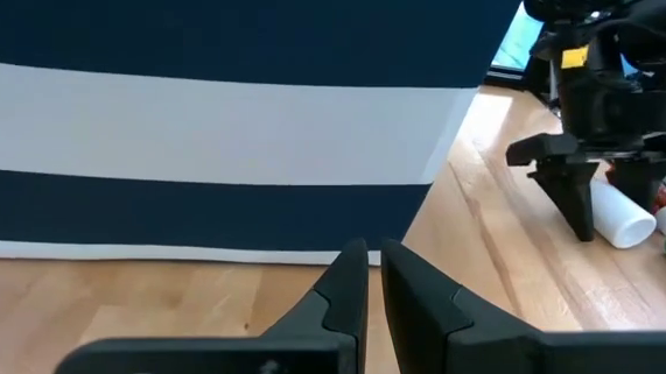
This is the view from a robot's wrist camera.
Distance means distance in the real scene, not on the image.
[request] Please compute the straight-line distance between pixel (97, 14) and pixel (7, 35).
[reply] 3.7 centimetres.
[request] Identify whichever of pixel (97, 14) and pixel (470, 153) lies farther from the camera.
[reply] Pixel (470, 153).
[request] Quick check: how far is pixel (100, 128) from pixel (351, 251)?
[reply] 14.5 centimetres.
